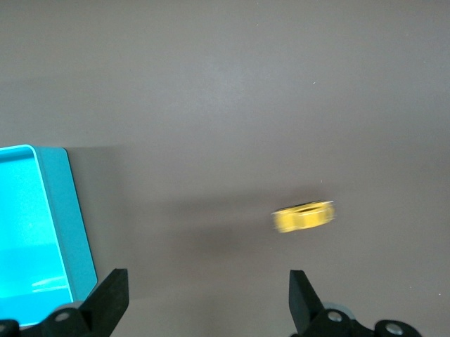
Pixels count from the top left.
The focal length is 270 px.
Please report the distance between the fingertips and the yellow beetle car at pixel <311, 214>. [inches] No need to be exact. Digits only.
15
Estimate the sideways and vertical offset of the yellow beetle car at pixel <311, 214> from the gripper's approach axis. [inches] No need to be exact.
right: 7; down: 2
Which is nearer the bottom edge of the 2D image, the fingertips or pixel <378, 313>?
pixel <378, 313>
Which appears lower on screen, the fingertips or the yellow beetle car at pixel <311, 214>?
the fingertips
